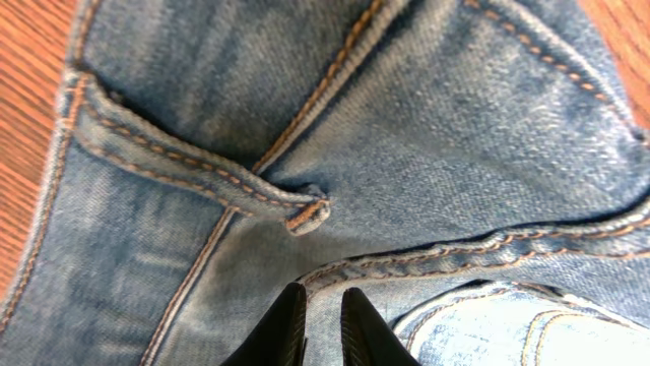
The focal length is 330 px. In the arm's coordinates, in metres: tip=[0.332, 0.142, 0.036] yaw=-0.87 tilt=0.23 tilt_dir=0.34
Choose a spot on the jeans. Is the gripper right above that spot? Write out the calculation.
Jeans: at (384, 146)
Going straight down, the gripper lands at: (315, 242)
Offset right in the picture ~ 0.026 m
Offset up in the picture ~ 0.040 m
Picture right, in the arm's axes = (cos(yaw), sin(yaw)) = (cos(-0.87), sin(-0.87)) = (0.645, -0.764)
Picture up, in the arm's axes = (-sin(yaw), cos(yaw)) = (0.764, 0.645)
Move = offset right * picture right + offset up * picture up = 0.026 * (0.645, -0.764) + 0.040 * (0.764, 0.645) = (0.047, 0.006) m
New position = tip + move = (0.332, 0.142) + (0.047, 0.006) = (0.379, 0.148) m
Length of the move = sqrt(0.047**2 + 0.006**2) = 0.047 m
Lined up (within 0.02 m)? 0.047 >= 0.02, so no
